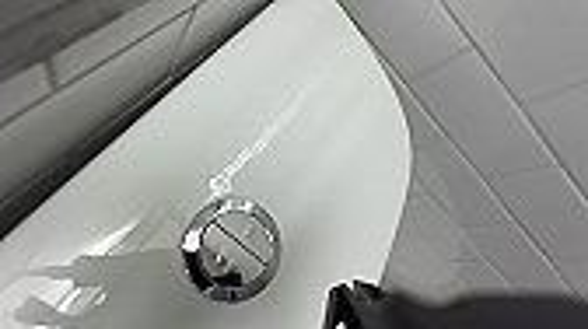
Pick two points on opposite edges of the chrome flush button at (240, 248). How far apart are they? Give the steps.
True size ≈ 5.9 cm
Opposite edges: (183, 248), (278, 248)
Size in pixels = 278 - 183 = 95 px
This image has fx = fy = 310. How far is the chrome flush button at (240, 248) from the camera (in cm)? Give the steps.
Distance from the camera = focal length * true size / size in pixels = 310 * 5.9 / 95 = 19.3 cm
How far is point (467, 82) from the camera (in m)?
0.322
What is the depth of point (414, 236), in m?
0.532
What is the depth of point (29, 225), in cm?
15.0
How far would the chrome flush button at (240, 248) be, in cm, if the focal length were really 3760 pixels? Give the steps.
Distance from the camera = focal length * true size / size in pixels = 3760 * 5.9 / 95 = 233.5 cm
